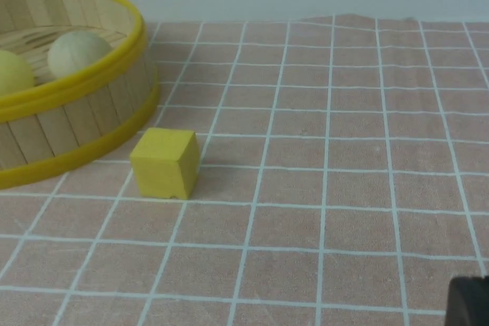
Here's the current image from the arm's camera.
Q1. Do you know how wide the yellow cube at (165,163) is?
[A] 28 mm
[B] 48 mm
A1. B

